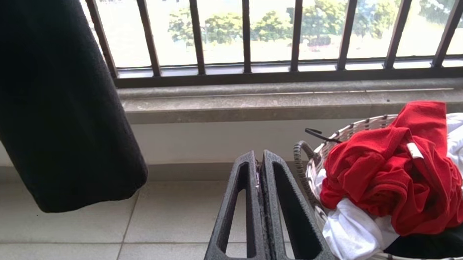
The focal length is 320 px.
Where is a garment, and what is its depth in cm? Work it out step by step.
Position in the image: (389, 168)
Opposite edges: (377, 129), (401, 235)
Size in the image = √((401 - 377)² + (235 - 129)²) = 109 px
Actual size ≈ 16.5 cm
Depth = focal length × actual size / size in the image = 320 × 16.5 / 109 = 48.4 cm
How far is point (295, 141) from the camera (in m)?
0.927
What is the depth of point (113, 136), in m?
0.289
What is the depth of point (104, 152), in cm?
29.5
